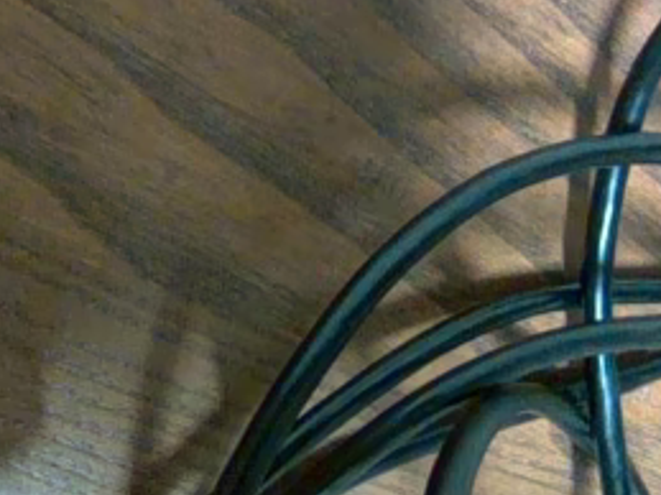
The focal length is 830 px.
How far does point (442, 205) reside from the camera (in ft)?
0.42

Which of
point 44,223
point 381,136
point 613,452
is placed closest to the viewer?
point 44,223

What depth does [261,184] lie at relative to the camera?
118 mm

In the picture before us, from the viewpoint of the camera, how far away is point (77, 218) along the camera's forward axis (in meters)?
0.10

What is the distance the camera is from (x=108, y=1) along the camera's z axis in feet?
0.34

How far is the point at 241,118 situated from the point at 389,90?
24mm

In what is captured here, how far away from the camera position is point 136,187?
10.8 centimetres

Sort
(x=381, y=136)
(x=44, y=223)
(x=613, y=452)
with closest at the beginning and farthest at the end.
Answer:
(x=44, y=223) < (x=381, y=136) < (x=613, y=452)

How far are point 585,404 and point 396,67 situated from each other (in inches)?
2.64

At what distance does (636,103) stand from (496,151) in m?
0.03

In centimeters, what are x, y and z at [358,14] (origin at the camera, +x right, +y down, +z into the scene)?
(0.3, -3.2, 12.2)

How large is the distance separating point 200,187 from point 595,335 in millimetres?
69

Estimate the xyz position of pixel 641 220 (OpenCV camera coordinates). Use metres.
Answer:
(0.051, -0.004, 0.154)

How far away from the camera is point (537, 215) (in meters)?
0.14

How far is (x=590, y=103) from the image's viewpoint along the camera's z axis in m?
0.14

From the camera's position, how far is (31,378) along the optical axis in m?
0.10

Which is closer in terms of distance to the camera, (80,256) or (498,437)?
(80,256)

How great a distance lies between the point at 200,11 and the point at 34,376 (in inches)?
2.08

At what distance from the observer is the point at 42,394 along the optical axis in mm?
105

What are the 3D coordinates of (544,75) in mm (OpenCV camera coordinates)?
(32, -26, 139)

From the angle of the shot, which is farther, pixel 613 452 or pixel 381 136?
pixel 613 452

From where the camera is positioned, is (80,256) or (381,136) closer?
(80,256)
